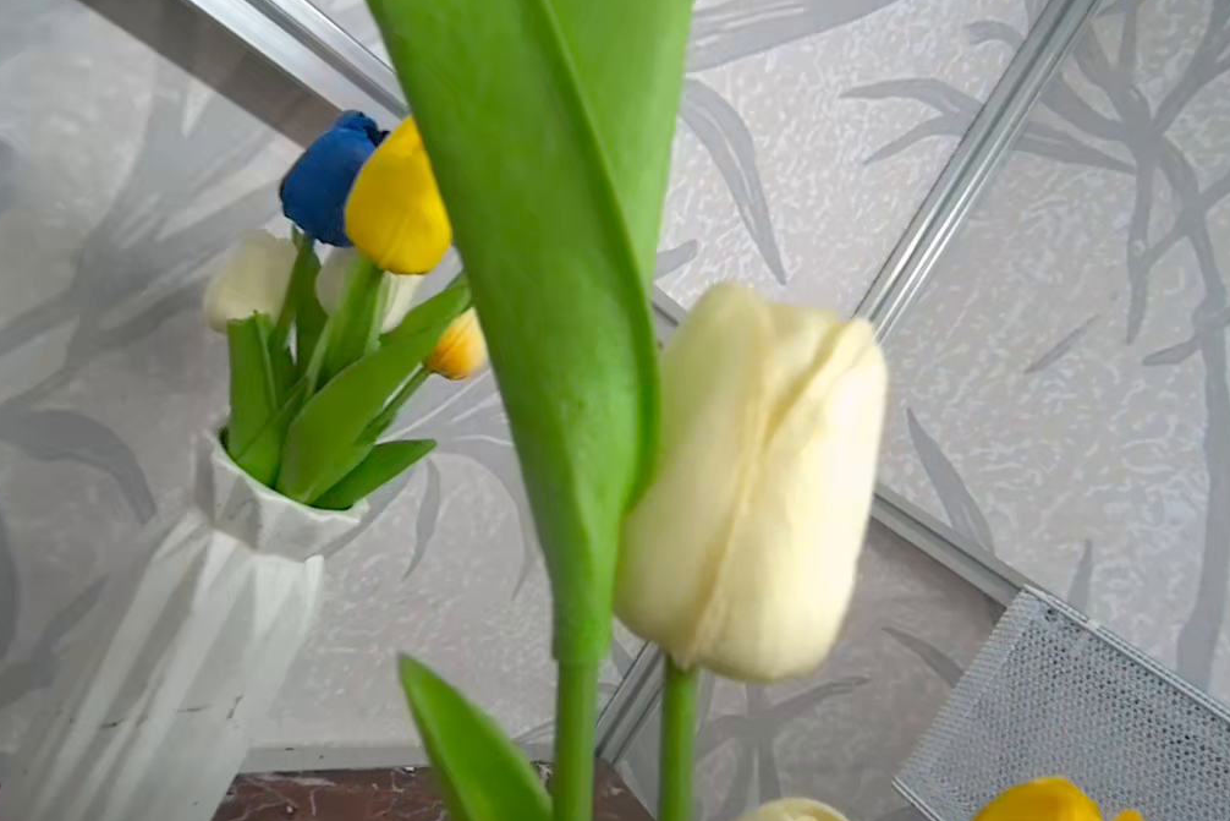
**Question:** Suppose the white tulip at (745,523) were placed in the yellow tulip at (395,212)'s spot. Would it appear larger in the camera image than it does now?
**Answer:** no

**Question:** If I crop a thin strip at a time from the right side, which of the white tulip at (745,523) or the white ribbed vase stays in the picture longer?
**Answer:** the white ribbed vase

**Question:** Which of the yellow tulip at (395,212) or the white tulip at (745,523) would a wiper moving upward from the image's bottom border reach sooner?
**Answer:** the white tulip

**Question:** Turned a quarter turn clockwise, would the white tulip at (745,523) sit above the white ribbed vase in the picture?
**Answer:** no

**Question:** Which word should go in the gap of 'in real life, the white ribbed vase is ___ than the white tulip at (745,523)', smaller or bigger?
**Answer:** bigger

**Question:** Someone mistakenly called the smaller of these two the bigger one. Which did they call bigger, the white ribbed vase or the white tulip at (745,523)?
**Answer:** the white tulip

